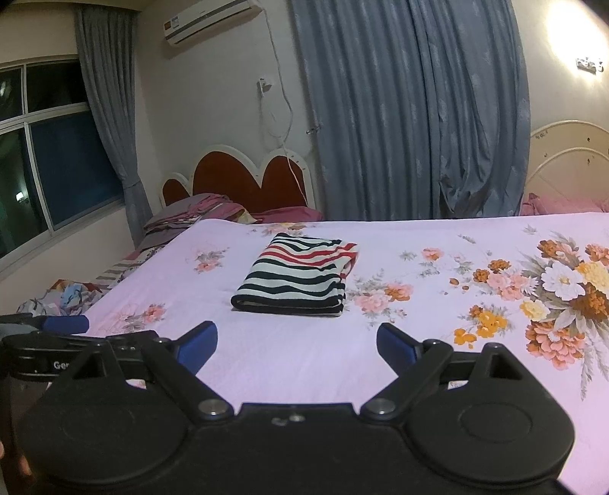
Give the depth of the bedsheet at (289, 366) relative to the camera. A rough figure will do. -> 41 centimetres
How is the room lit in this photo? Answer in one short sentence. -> The room is lit by artificial light, with a bright glow on the wall at the upper right and darkness outside the window.
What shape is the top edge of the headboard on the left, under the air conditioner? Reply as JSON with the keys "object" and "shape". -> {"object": "headboard", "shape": "scalloped, with rounded heart-like curves"}
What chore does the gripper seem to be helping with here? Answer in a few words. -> Folding clothes on a bed
